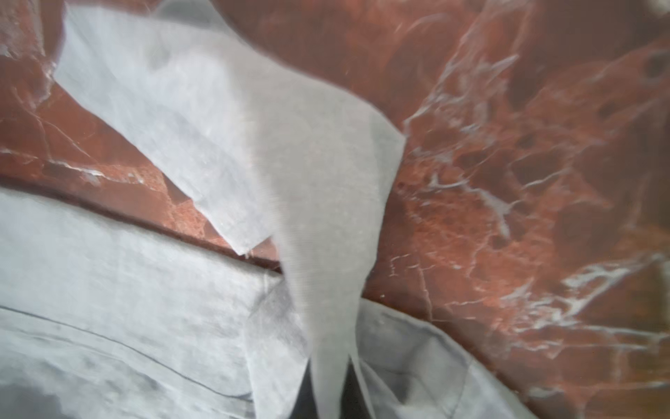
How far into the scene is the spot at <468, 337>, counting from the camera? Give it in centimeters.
The depth is 14.2 cm.
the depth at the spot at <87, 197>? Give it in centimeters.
I'd estimate 15.9 cm.
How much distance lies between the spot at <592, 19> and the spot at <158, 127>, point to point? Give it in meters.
0.238 m
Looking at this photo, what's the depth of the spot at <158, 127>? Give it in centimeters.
14.3 cm from the camera.
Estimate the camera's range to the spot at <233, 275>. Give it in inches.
The spot at <233, 275> sits about 5.9 in away.
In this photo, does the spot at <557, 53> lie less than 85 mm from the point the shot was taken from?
no
